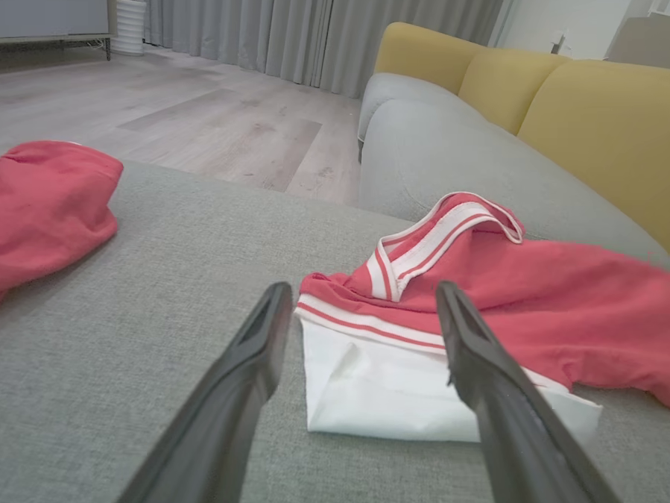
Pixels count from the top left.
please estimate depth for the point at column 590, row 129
1.03 m

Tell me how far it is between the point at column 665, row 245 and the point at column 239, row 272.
0.87 m

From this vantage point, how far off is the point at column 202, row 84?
2.49 m

